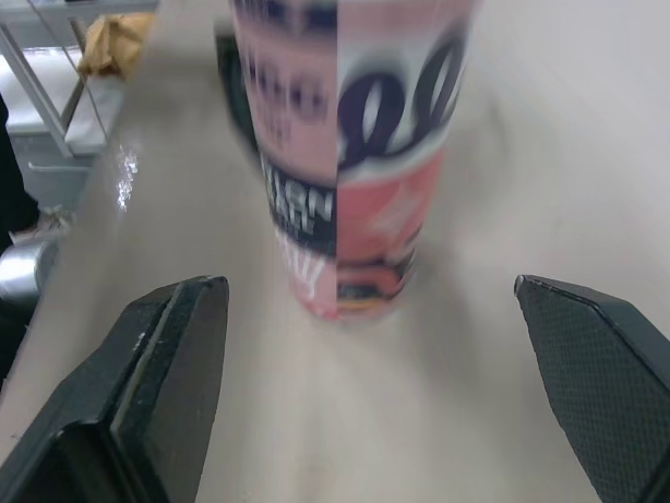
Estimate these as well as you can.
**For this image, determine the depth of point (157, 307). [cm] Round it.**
roughly 7 centimetres

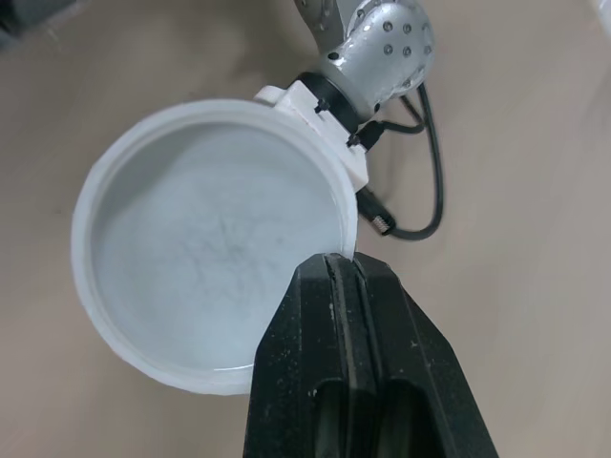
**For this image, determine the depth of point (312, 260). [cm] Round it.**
roughly 9 centimetres

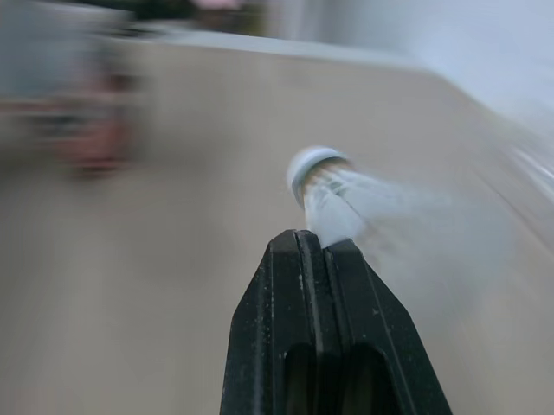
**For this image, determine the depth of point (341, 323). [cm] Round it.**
roughly 6 centimetres

